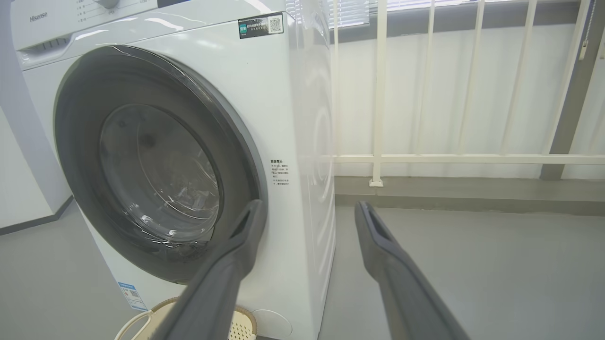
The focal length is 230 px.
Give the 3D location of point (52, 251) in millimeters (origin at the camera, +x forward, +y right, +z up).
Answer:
(1032, -1181, -384)

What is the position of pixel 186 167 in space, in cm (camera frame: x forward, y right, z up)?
(48.4, -24.1, 0.6)

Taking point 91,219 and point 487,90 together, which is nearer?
point 91,219

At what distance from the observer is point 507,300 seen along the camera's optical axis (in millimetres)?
613

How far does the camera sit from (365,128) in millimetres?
1125

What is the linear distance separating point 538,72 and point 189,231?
4.541ft

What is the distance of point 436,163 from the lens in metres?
1.165

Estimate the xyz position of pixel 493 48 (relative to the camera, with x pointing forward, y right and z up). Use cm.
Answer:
(89.9, 78.3, 49.7)

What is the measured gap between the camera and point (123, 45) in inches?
13.51

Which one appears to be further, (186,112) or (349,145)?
(349,145)

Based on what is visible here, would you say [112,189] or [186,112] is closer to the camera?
[186,112]

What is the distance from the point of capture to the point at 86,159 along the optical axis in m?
0.474

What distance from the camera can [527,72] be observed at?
0.897 metres

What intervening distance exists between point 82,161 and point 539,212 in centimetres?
158.8

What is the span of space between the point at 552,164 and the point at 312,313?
1.304m

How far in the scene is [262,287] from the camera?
491mm

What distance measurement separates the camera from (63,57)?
40.5 centimetres

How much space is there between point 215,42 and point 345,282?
72.6 centimetres

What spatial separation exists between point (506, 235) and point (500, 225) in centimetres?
6.5

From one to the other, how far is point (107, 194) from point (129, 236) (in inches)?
4.22

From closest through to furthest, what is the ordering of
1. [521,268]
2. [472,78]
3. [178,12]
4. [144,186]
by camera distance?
[178,12] → [144,186] → [521,268] → [472,78]

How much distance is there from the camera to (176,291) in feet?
1.874

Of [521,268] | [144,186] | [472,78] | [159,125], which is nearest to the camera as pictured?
[159,125]
